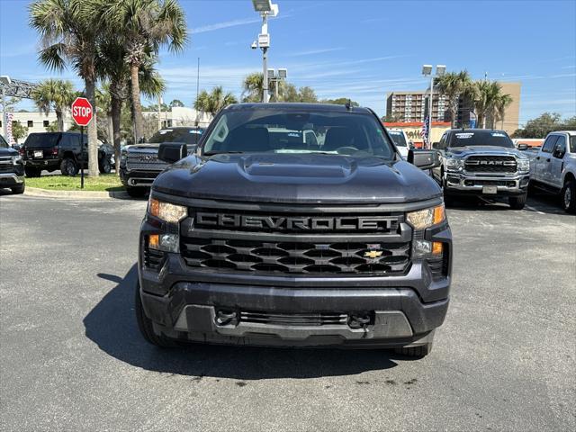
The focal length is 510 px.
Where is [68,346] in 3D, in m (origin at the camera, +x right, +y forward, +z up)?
(-1.68, 3.95, -1.01)

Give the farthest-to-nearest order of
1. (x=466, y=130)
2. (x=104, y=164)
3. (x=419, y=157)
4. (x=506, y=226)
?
(x=104, y=164), (x=466, y=130), (x=506, y=226), (x=419, y=157)

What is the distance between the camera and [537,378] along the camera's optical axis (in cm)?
353

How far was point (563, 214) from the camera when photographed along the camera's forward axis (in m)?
11.9

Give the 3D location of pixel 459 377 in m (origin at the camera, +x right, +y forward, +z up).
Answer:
(1.17, 3.52, -1.11)

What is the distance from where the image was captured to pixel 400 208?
2.97 meters

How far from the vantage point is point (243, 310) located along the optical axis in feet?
9.64

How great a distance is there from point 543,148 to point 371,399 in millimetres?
12982

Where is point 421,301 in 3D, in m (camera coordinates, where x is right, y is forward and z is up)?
(0.79, 3.02, -0.51)

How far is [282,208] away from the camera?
9.54ft

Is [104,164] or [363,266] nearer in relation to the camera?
[363,266]

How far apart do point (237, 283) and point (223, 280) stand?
0.08m

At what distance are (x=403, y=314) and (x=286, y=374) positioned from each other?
1012 millimetres

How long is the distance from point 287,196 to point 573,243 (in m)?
7.26

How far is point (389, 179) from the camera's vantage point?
3.13 m

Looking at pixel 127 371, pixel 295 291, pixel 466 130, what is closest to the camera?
pixel 295 291

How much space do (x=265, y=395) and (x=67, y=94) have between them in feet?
200

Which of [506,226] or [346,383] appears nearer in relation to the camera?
[346,383]

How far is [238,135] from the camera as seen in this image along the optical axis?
14.7ft

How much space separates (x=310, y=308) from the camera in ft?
9.48

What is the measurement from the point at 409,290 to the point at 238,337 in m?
1.03

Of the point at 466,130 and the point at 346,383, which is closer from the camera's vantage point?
the point at 346,383

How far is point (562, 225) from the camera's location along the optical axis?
406 inches
